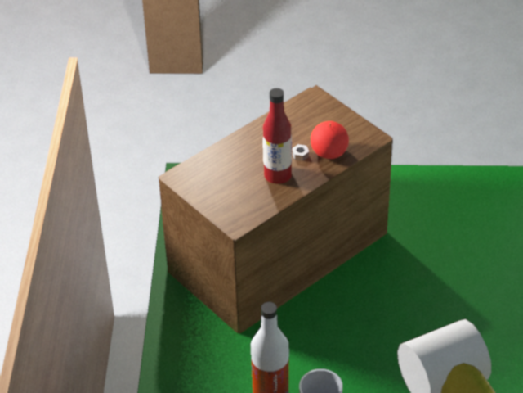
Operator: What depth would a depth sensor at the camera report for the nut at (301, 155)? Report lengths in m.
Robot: 2.97 m
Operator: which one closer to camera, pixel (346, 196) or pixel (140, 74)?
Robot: Pixel (346, 196)
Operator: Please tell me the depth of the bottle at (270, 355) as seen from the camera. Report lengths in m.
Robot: 2.73 m
